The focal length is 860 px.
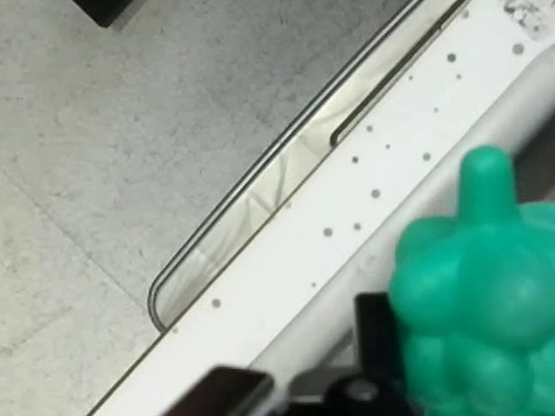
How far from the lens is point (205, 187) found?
0.86 m

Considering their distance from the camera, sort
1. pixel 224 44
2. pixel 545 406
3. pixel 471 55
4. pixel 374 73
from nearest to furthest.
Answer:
pixel 545 406
pixel 471 55
pixel 374 73
pixel 224 44

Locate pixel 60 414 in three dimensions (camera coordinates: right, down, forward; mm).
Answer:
(-230, 220, 925)

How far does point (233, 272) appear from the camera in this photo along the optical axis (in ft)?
0.89

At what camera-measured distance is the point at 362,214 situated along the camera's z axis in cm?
26.1

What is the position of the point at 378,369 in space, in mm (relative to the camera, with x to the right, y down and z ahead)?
(16, 26, 137)

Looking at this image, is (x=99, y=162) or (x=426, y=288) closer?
(x=426, y=288)

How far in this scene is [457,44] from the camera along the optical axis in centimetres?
25.4

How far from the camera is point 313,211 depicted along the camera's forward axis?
264 mm

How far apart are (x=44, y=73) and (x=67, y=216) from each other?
0.466ft

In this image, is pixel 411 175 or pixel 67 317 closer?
pixel 411 175

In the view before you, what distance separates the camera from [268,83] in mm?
833

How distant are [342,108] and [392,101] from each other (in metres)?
0.15

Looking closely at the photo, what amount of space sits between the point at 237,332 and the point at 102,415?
2.17 inches

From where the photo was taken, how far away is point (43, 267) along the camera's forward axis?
90.3cm

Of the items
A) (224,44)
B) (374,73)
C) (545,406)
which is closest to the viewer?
(545,406)

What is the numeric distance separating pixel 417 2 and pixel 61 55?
1.820 feet

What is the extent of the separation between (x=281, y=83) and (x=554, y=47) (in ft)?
1.94

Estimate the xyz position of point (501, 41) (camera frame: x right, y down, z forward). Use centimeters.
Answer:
(6.7, -5.0, 25.2)

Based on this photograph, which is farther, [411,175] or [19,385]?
[19,385]

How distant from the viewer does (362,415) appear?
0.11 meters

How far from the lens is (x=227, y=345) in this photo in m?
0.27
